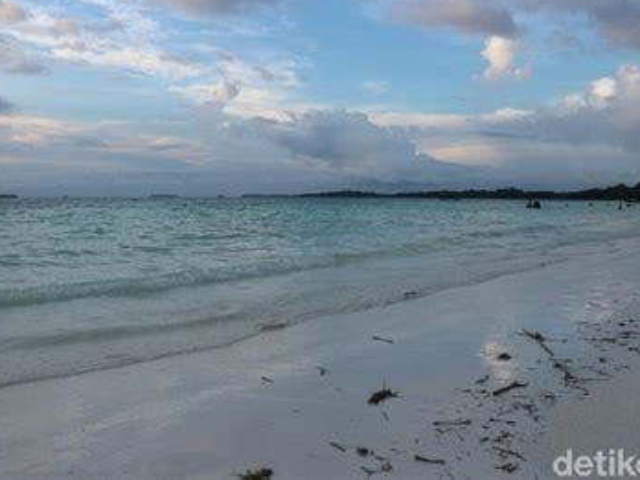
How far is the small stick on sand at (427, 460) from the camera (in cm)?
547.7
